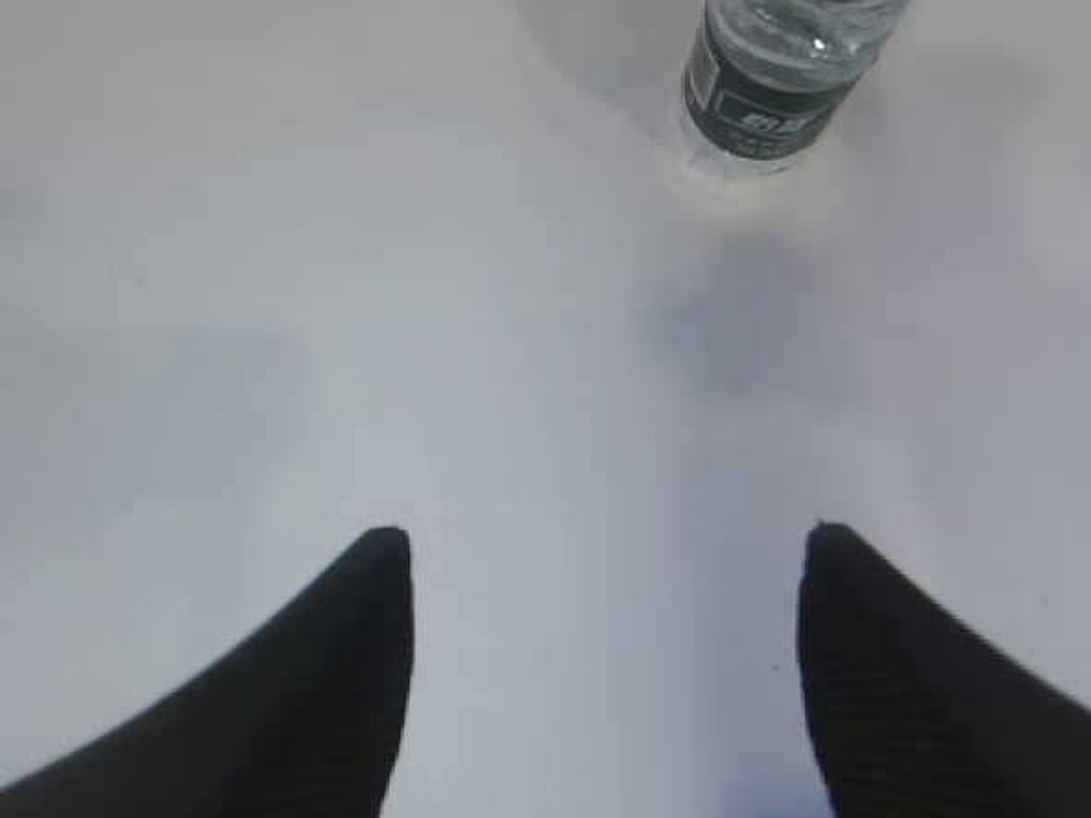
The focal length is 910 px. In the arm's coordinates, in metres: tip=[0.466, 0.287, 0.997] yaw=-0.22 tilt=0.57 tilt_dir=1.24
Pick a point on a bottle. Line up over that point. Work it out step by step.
Bottle: pixel (802, 12)
Where the gripper would land: (555, 557)
Offset right in the image ≈ 0.062 m
Offset up in the image ≈ 0.150 m
Image right, in the arm's axes = (cos(yaw), sin(yaw)) = (cos(-0.22), sin(-0.22)) = (0.976, -0.218)
Image up, in the arm's axes = (-sin(yaw), cos(yaw)) = (0.218, 0.976)
Move = offset right · image right + offset up · image up = 0.062 · (0.976, -0.218) + 0.150 · (0.218, 0.976) = (0.093, 0.133) m
Goal = tip + move = (0.466, 0.287) + (0.093, 0.133) = (0.559, 0.420) m
Distance to move = √(0.093² + 0.133²) = 0.162 m
Lined up before moving (within 0.02 m)? 0.162 ≥ 0.02, so no
